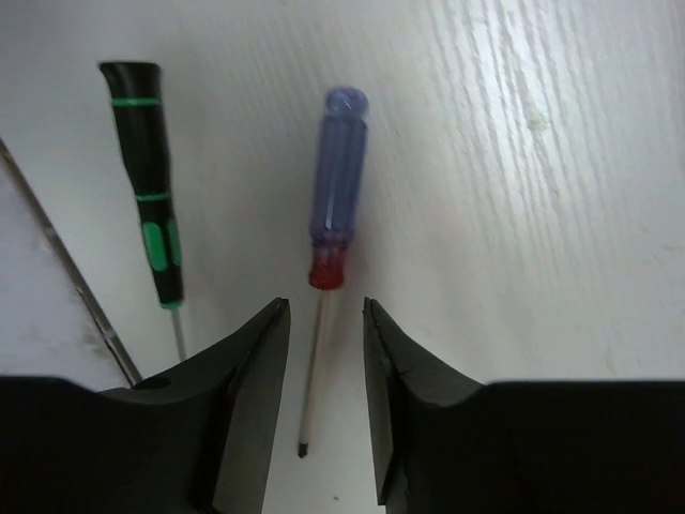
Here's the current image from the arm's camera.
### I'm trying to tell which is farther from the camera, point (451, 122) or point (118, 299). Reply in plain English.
Point (118, 299) is further away.

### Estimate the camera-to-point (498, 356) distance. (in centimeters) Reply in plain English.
About 17.8 cm from the camera.

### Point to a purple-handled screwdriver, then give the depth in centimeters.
(337, 182), 14.9 cm

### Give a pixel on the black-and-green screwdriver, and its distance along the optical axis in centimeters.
(151, 193), 16.1 cm

